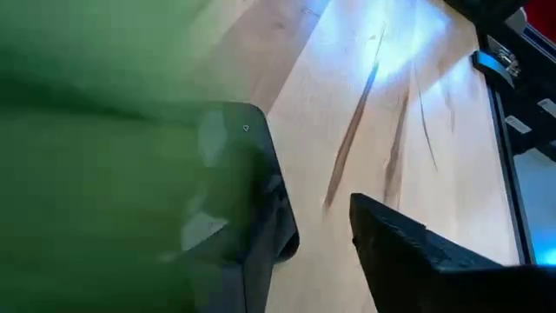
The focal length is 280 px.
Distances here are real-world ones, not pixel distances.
measured distance pixel (333, 222) to pixel (354, 106)	70 mm
foreground pick, pixel (385, 121) vs pixel (294, 187)	Pixel (294, 187)
closest to lens, pixel (290, 243) or pixel (496, 248)	Pixel (290, 243)
proximity winner pixel (354, 106) vs pixel (306, 241)	Pixel (306, 241)
depth to pixel (333, 222)	122 mm
